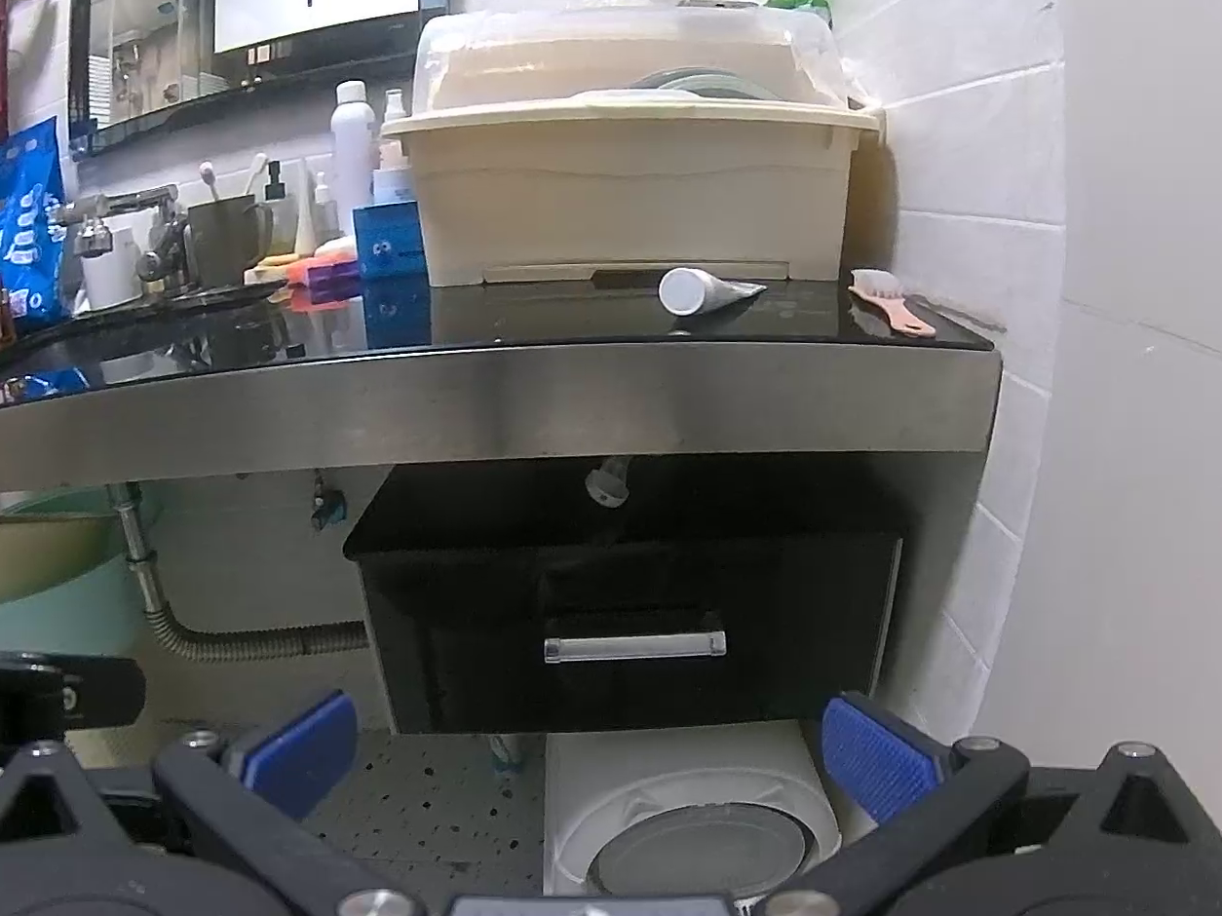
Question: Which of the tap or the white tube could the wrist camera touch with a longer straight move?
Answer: The tap

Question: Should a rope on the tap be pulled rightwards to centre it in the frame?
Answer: Yes

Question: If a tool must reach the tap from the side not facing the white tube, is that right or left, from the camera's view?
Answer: Left

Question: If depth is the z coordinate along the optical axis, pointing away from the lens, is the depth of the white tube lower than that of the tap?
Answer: Yes

